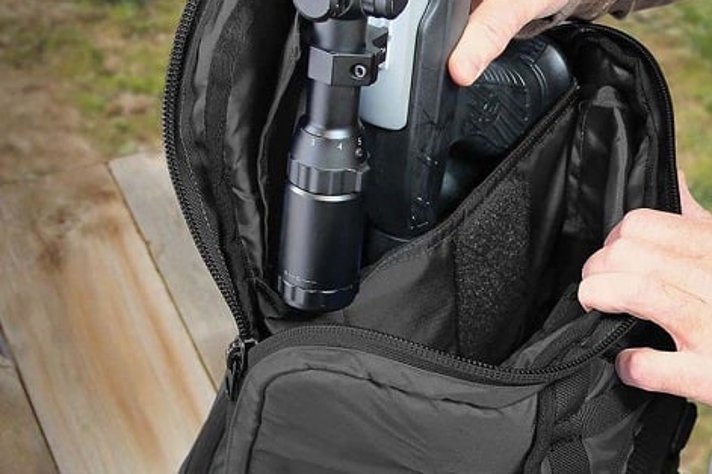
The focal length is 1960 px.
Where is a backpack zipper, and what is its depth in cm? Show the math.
Position in the image: (422, 353)
Opposite edges: (247, 347), (612, 344)
Size in the image = √((612 − 247)² + (347 − 344)²) = 365 px
Actual size ≈ 23.9 cm
Depth = focal length × actual size / size in the image = 1960 × 23.9 / 365 = 128.3 cm
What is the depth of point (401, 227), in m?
1.42
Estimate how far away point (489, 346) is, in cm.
150.9
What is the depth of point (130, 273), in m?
2.05
